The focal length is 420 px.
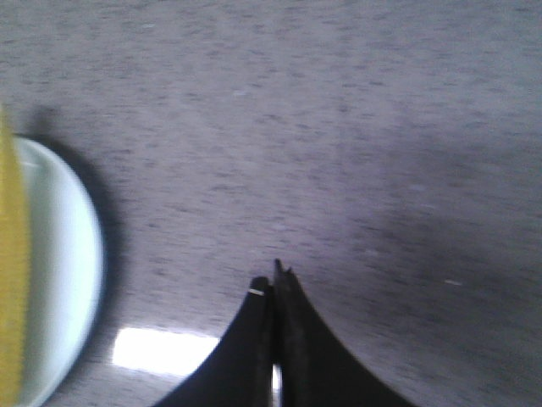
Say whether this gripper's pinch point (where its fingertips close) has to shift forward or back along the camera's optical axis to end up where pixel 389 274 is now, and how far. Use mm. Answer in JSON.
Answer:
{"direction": "forward", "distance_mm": 113}

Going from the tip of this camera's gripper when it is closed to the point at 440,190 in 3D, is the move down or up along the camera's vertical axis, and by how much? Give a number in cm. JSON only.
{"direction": "up", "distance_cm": 3.4}

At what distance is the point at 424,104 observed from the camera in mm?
244

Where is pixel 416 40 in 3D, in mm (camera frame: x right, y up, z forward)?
(89, 92, 253)

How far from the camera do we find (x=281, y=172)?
250 mm

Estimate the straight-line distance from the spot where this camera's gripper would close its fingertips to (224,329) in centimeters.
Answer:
13.2

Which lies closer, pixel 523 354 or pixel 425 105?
pixel 523 354

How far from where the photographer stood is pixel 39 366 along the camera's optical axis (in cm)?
24.1

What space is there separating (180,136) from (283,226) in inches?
3.44

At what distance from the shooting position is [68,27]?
0.967 feet

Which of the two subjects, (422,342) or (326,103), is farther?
(326,103)

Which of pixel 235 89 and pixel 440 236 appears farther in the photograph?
pixel 235 89

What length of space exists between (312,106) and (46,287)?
7.64 inches

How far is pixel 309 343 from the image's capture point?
79 millimetres

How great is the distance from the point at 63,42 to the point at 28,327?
18.9 cm

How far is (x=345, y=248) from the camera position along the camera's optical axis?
0.773 feet

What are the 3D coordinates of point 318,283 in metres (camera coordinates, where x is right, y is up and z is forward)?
(0.028, -0.050, 0.234)

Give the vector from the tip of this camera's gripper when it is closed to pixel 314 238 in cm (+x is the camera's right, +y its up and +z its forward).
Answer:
(2.4, 0.6, 12.3)

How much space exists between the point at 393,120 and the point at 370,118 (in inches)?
0.52

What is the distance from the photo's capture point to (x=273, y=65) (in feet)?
0.867

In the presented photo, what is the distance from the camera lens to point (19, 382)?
0.233m

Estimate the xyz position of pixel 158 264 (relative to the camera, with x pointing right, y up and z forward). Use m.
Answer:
(-0.066, -0.043, 0.251)

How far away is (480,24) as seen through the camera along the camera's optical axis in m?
0.248

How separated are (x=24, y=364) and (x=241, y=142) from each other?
181 millimetres

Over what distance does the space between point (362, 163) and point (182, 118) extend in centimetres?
11.6
